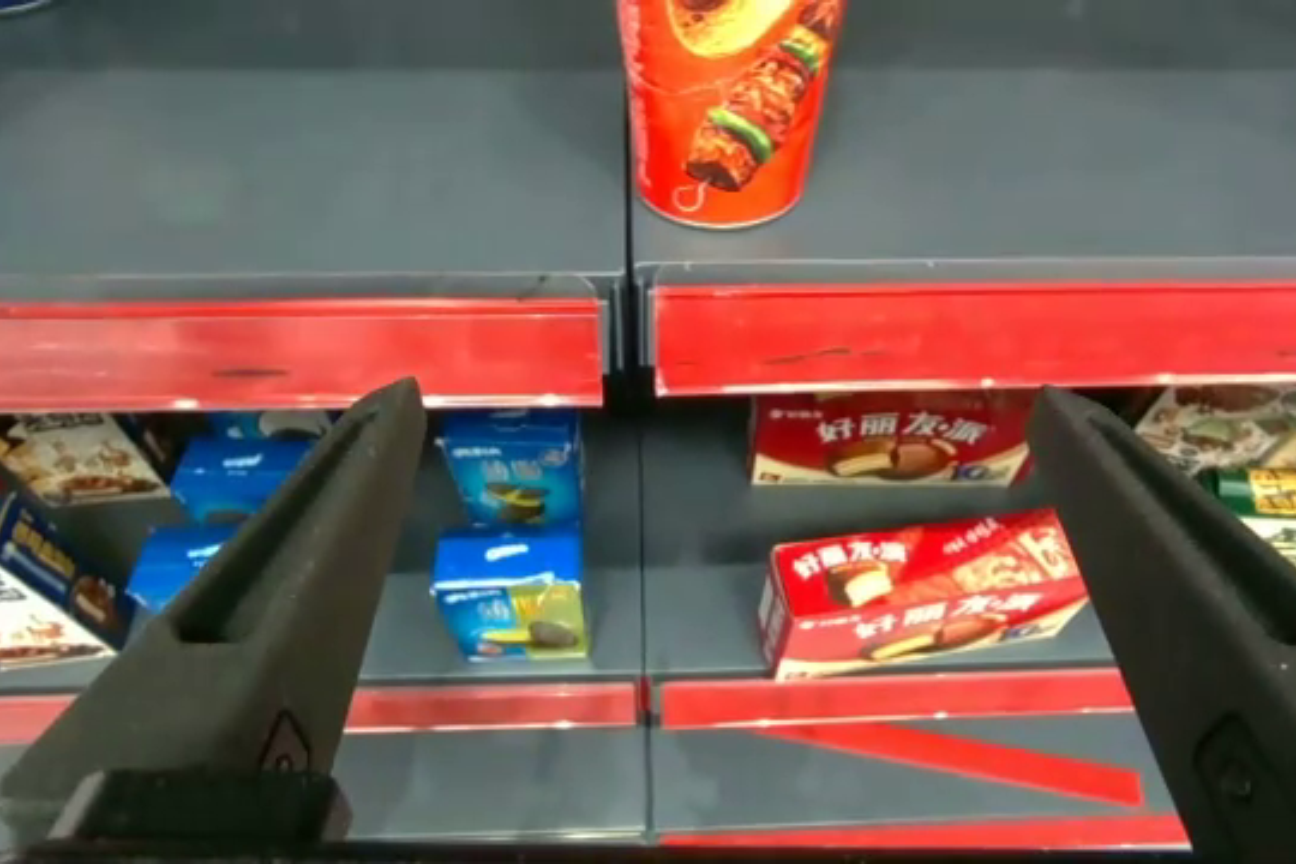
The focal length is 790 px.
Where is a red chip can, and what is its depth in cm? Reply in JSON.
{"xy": [723, 56], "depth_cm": 23.9}
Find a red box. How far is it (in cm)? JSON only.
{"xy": [958, 586], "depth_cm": 54.7}
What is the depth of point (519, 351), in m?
0.280
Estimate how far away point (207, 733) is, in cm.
6.7
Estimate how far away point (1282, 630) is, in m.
0.081
